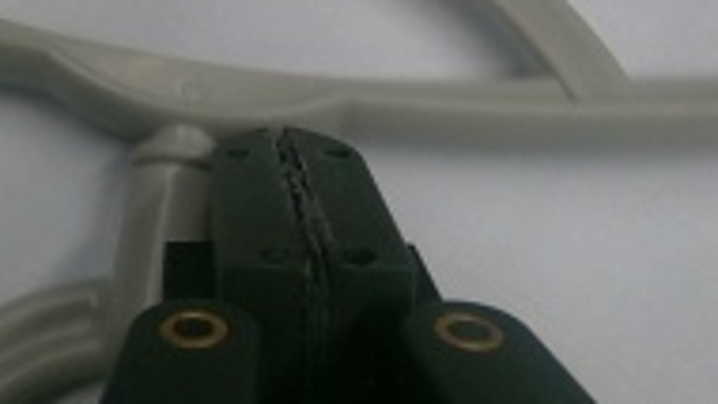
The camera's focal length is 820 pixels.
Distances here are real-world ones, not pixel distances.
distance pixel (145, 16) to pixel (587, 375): 7.7 centimeters
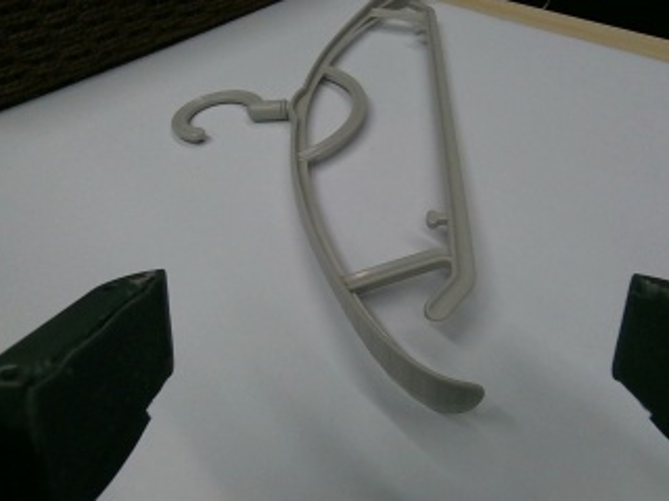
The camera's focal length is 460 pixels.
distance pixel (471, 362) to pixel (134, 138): 25.7 centimeters
